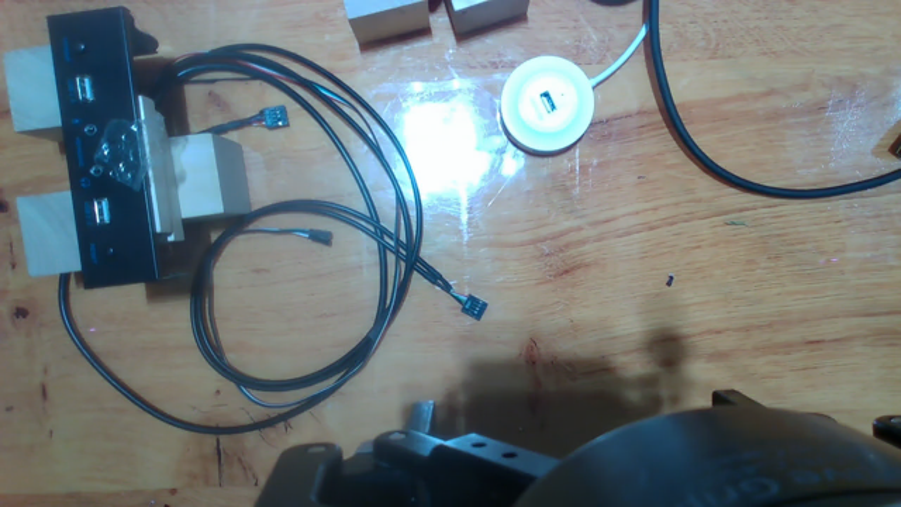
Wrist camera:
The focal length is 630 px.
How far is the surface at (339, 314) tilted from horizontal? 0°
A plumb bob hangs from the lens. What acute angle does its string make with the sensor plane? 88°
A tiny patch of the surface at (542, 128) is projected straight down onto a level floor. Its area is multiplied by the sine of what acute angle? 82°
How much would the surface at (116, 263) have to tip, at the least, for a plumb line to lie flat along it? 87°
